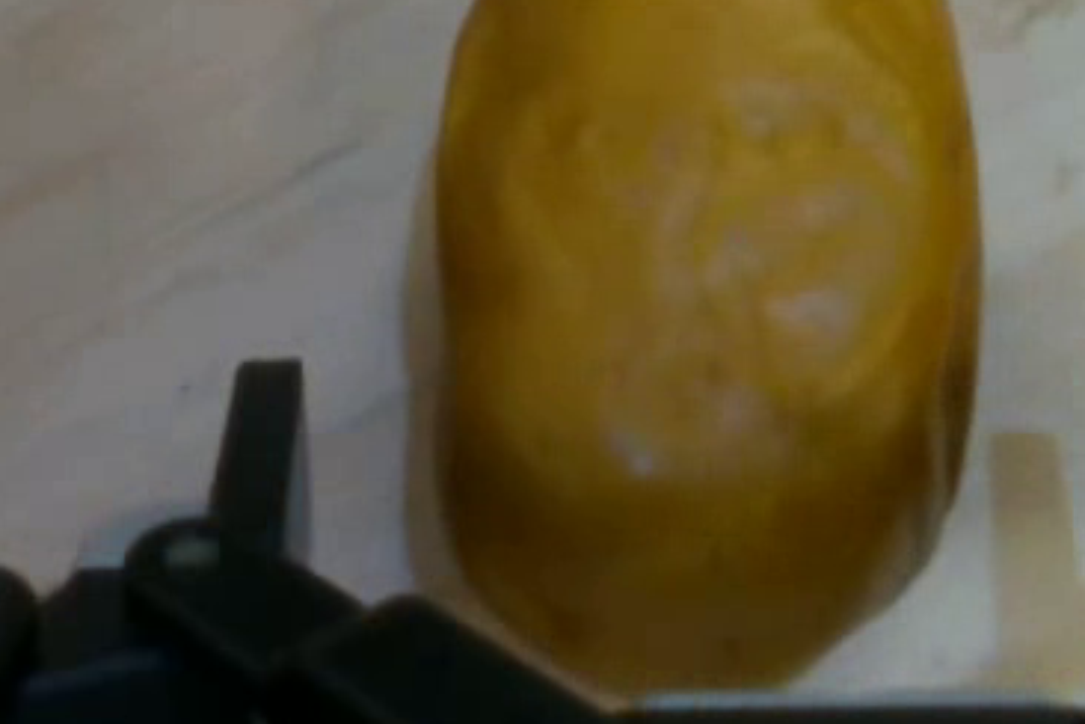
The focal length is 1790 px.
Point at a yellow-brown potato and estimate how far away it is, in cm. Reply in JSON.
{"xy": [712, 212], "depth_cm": 17.9}
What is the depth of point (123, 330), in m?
0.24
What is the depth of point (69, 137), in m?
0.25
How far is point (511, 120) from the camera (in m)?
0.19
